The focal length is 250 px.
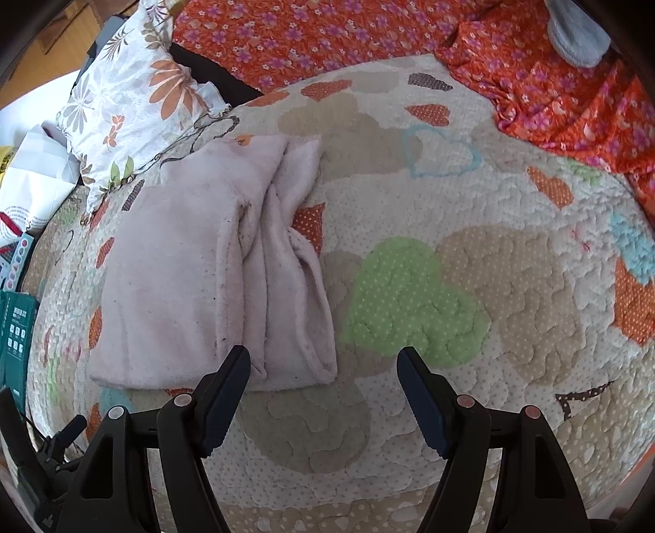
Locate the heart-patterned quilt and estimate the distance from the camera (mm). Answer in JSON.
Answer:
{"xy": [430, 287], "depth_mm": 153}

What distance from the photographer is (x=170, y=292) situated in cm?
14.3

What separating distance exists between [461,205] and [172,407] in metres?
0.225

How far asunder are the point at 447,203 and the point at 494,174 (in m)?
0.071

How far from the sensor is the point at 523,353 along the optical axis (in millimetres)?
113

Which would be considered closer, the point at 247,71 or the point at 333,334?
the point at 333,334

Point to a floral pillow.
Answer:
[135,107]

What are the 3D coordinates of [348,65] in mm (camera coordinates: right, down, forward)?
(53, -450, 378)

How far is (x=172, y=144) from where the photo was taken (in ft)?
1.234

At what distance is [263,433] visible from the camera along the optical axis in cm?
13.1

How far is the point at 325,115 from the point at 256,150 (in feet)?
0.372

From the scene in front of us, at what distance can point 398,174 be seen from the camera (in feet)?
0.689

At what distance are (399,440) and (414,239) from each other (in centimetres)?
13.5

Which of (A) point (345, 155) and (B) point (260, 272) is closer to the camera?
(B) point (260, 272)

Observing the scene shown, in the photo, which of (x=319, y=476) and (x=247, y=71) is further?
(x=247, y=71)

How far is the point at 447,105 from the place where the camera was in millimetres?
244

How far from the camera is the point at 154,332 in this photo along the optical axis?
0.138 m

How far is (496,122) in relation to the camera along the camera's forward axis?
214mm

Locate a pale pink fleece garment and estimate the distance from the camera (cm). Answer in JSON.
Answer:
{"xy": [212, 270], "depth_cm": 14.1}

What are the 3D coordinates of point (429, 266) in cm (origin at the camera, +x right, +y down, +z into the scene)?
(7.2, -1.1, 16.1)
